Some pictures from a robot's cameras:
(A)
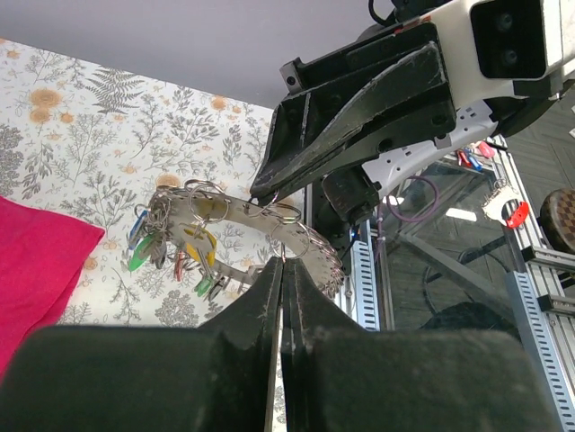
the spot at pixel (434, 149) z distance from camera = 50 cm.
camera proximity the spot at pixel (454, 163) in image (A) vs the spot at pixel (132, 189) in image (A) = The spot at pixel (132, 189) in image (A).
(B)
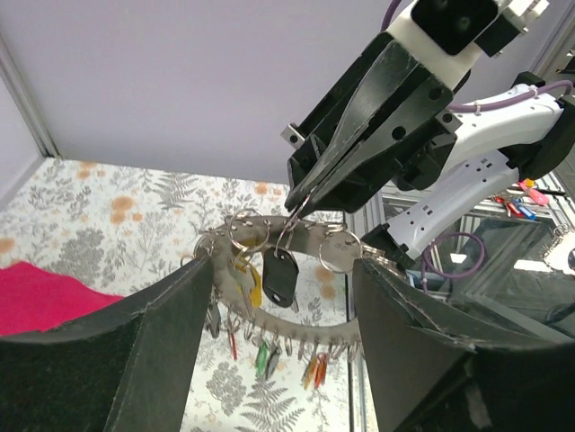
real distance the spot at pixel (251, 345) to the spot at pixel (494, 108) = 48 cm.
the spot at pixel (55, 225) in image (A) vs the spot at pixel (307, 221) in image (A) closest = The spot at pixel (55, 225) in image (A).
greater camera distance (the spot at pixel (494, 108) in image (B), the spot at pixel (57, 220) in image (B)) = The spot at pixel (57, 220) in image (B).
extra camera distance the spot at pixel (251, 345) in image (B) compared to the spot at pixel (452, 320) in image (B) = 48 cm.
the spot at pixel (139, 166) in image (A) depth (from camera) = 59 cm.
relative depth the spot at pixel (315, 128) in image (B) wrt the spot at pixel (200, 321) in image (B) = 10 cm.
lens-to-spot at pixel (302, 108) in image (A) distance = 23 cm.
